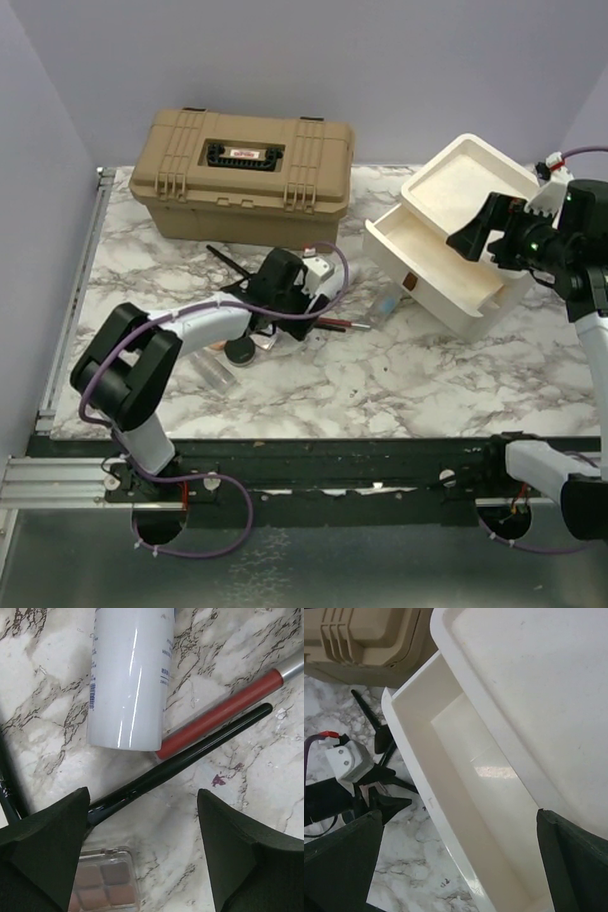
[request] How far across, left or right, is the big tan latched case seen at (335, 636) from the jaws?
[reply] 0.173 meters to the left
[request] How much farther forward along the gripper's pointing direction is the big tan latched case seen at (335, 636) than the fingertips?
[reply] ~0.298 meters
